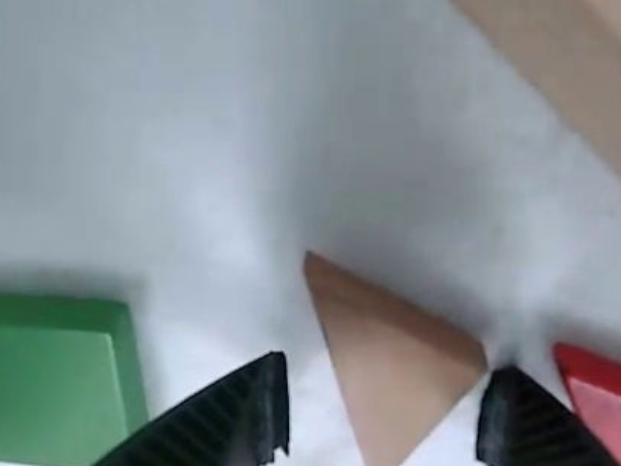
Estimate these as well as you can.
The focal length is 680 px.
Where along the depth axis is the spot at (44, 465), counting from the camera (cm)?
Approx. 13.4cm.
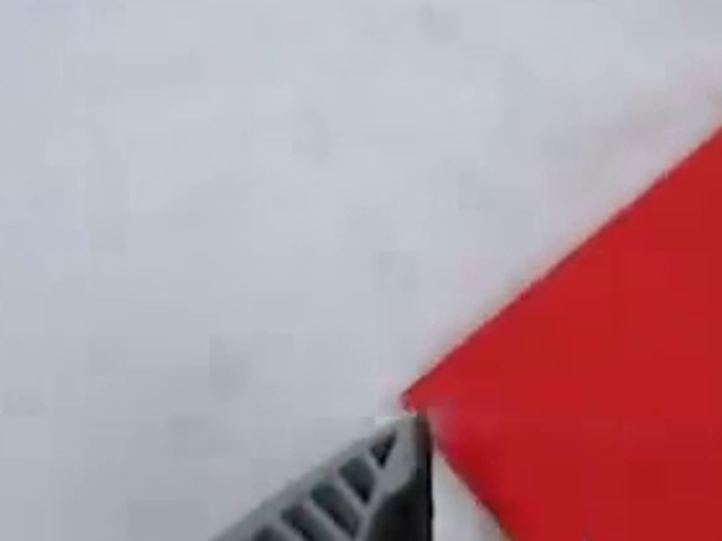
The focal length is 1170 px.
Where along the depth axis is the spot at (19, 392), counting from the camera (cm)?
Approx. 15.7cm.
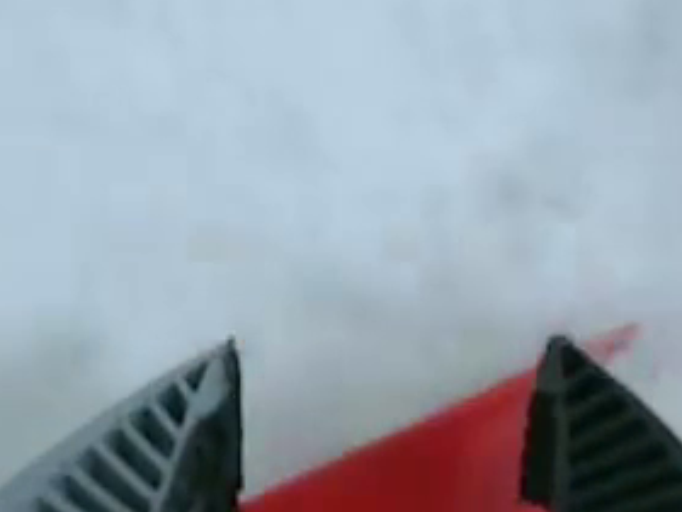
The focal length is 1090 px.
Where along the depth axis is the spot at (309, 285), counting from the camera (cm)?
Approx. 14.6cm.
